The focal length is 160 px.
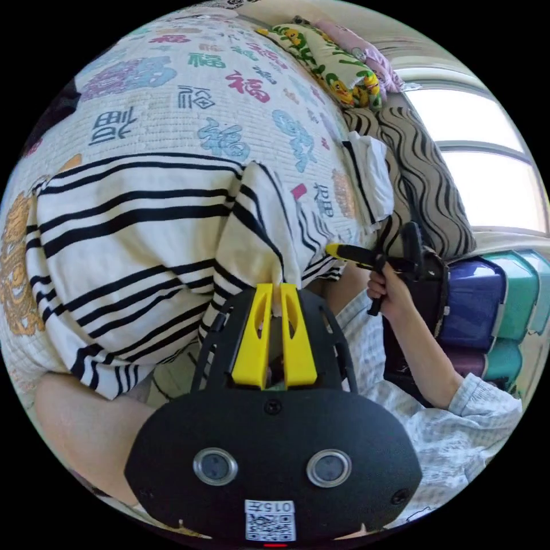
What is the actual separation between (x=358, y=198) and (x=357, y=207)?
0.140 feet

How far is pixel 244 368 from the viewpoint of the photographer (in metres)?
0.06

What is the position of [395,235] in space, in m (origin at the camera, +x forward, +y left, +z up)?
(0.796, -0.714, 0.280)

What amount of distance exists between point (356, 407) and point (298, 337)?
4.3 centimetres

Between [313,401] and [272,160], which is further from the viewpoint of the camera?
[272,160]

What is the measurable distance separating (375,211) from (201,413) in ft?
2.48

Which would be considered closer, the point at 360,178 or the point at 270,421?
the point at 270,421

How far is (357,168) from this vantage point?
1.720 ft

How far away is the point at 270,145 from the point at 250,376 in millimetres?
359

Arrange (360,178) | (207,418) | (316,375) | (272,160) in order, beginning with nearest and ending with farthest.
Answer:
(207,418)
(316,375)
(272,160)
(360,178)

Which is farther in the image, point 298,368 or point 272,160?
point 272,160

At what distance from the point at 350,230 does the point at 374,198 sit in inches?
8.35

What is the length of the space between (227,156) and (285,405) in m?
0.28

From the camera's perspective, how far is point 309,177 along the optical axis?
0.33 metres

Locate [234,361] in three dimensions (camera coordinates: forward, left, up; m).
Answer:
(0.068, 0.020, -0.037)

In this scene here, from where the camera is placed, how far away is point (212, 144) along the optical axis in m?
0.17

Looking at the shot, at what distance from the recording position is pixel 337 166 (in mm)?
458

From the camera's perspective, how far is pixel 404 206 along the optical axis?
72.4 cm

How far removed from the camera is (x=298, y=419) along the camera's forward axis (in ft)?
0.14

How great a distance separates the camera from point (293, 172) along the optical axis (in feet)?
0.95

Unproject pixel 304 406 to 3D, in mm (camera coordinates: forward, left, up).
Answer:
(45, -9, -44)

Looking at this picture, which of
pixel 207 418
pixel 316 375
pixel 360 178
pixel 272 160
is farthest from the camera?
pixel 360 178

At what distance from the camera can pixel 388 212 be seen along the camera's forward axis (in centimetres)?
55.8
